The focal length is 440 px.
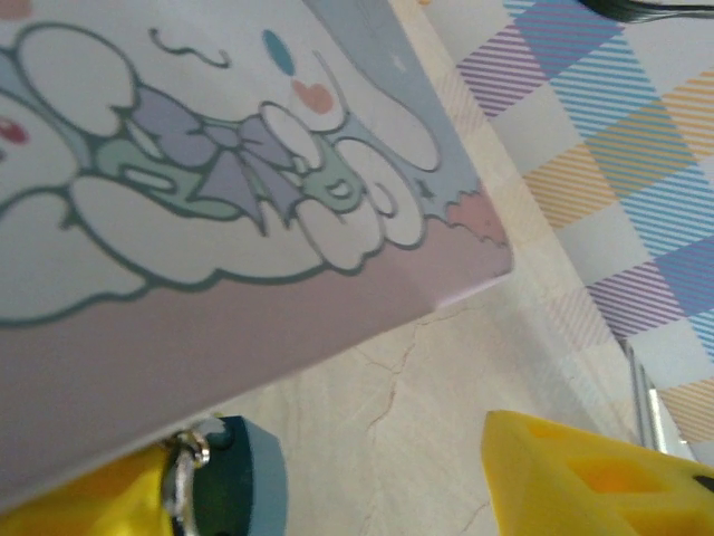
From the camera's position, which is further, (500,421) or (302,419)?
(302,419)

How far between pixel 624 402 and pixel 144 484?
1.637 feet

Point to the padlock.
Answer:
(254,486)

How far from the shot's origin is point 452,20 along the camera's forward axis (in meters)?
0.580

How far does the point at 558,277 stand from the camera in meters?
0.459

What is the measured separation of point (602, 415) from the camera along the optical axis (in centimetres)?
36.9

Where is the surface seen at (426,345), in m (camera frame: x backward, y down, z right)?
(-0.208, 0.036, 0.036)

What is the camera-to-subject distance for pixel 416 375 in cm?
19.0

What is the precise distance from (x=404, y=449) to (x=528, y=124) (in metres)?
0.531

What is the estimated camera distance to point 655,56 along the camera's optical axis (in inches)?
19.43

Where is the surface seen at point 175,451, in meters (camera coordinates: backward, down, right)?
(-0.072, 0.030, -0.029)

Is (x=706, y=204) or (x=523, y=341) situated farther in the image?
(x=706, y=204)

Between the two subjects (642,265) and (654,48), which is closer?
(654,48)

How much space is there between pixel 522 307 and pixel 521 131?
342mm

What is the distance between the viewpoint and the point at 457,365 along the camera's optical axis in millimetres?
221

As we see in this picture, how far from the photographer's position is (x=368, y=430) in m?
0.155

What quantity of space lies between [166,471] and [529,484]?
0.058m

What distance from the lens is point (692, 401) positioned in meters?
0.583
